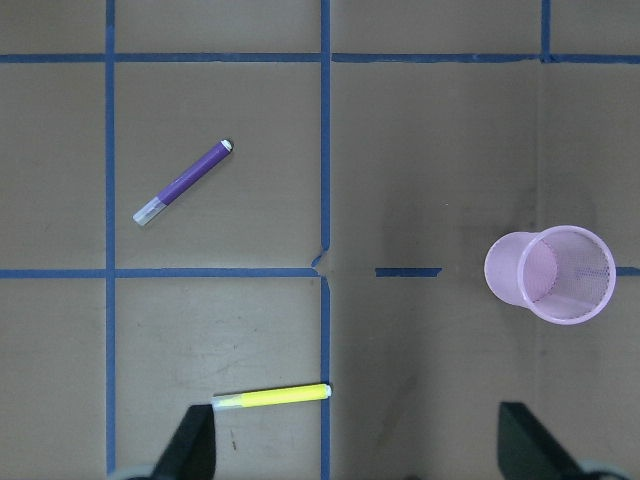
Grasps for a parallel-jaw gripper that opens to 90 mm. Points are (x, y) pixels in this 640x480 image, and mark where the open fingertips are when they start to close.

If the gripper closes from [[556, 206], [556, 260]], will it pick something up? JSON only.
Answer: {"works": true}

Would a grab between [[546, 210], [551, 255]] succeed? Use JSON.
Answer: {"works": true}

